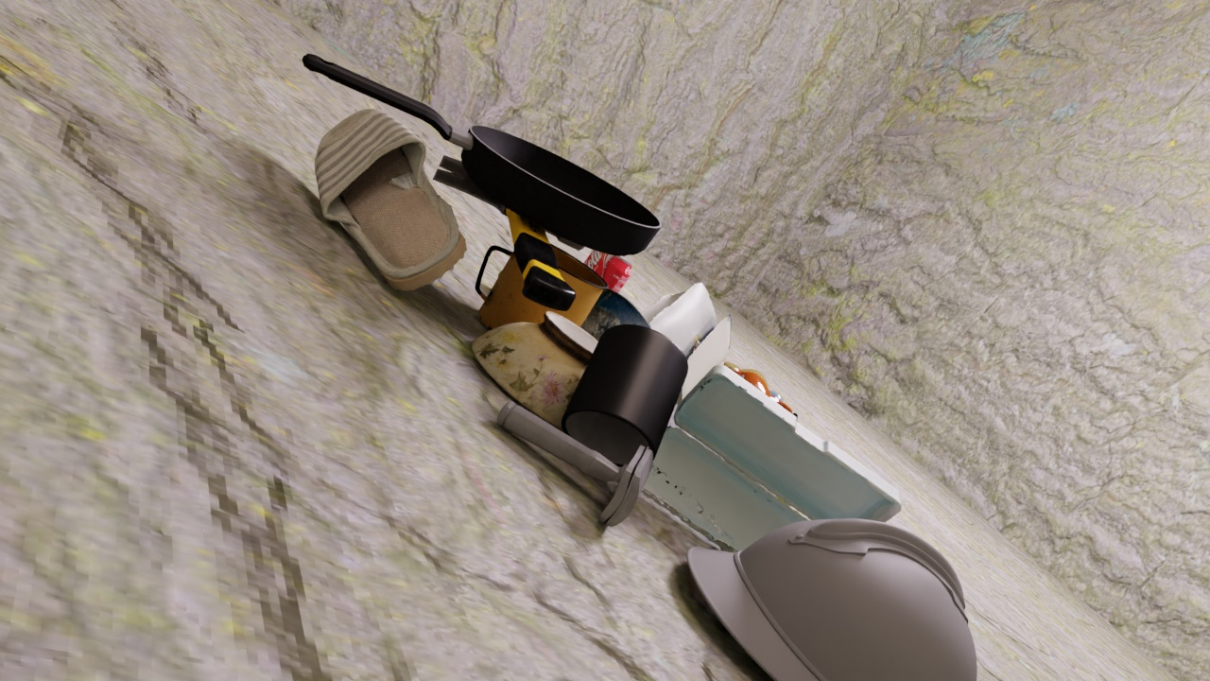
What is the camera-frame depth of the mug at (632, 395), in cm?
70.9
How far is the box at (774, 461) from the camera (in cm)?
71.5
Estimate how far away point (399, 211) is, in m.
0.79
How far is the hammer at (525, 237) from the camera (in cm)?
76.7
